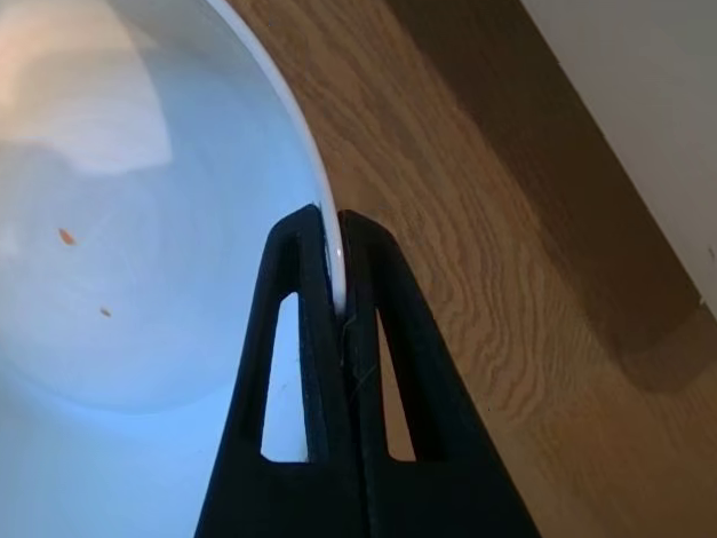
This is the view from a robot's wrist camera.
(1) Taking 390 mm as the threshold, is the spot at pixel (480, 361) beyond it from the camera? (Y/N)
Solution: Y
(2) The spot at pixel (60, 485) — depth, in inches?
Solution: around 6.5 in
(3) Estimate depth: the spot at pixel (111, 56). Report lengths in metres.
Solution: around 0.145 m
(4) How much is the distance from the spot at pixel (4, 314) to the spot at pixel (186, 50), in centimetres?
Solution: around 7.9 cm
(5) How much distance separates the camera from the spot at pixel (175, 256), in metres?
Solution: around 0.163 m
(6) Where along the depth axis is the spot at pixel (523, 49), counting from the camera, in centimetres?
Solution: around 63.4 cm
